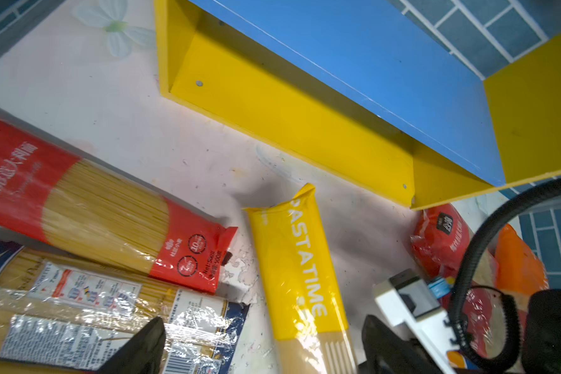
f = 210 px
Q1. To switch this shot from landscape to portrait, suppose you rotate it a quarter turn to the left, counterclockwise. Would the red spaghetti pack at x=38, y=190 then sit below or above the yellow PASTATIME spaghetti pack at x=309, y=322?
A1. Below

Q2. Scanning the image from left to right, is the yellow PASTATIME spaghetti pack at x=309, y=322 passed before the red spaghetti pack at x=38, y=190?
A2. No

